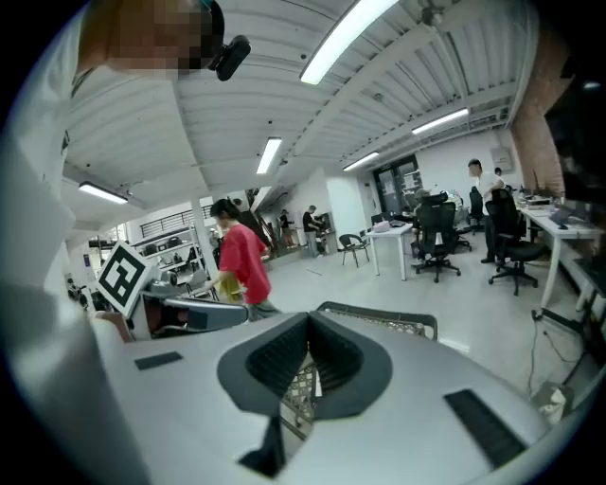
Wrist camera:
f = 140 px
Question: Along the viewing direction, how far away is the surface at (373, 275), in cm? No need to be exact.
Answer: roughly 233 cm

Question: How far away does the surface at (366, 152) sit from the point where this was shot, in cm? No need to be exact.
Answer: roughly 349 cm

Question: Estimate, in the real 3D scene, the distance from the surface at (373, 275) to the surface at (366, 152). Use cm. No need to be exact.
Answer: roughly 335 cm

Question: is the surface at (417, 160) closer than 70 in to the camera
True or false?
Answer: false

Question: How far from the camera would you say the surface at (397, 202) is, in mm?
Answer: roughly 4648 mm

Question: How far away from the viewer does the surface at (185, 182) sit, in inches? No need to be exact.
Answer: roughly 102 in

